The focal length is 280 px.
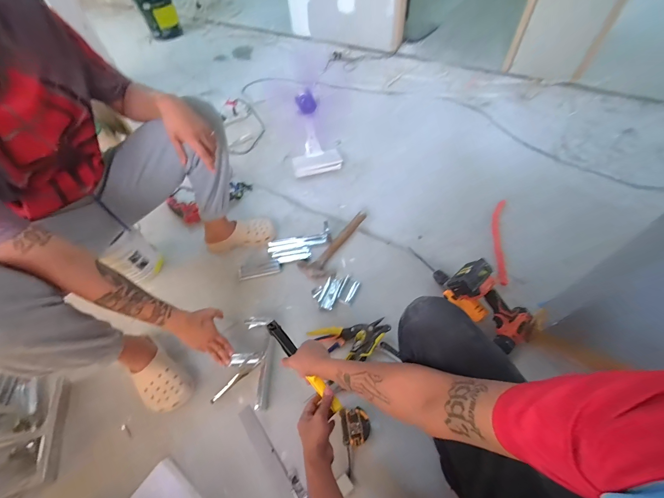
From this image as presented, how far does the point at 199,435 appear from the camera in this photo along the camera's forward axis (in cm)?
71.0

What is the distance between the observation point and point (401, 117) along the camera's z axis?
1.620 metres

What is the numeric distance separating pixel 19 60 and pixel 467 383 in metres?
0.868

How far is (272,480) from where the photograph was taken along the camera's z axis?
2.098 feet

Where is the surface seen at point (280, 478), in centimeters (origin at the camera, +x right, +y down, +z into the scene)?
(-11.6, 51.9, 64.1)

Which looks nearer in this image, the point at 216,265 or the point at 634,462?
the point at 634,462

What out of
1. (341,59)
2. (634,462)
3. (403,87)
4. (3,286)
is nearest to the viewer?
(634,462)

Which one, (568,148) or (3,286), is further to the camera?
(568,148)

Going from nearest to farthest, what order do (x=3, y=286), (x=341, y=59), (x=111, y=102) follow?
(x=3, y=286) < (x=111, y=102) < (x=341, y=59)

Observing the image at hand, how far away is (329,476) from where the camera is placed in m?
0.468

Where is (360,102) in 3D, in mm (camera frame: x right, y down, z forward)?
(169, -864, 1677)

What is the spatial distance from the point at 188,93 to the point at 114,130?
51.2cm

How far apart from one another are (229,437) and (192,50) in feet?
8.384

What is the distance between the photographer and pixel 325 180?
130.2 cm

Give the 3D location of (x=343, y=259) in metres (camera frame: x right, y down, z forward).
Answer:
(0.041, 0.036, 0.983)

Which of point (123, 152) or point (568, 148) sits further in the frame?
point (568, 148)

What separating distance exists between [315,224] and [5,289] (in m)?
0.794

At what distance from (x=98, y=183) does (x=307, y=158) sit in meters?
0.770

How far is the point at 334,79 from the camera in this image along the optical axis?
170.3 centimetres

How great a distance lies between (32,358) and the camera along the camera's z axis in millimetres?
491

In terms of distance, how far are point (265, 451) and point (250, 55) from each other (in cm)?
229.4

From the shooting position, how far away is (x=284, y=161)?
132.8cm

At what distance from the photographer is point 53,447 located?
0.702 metres
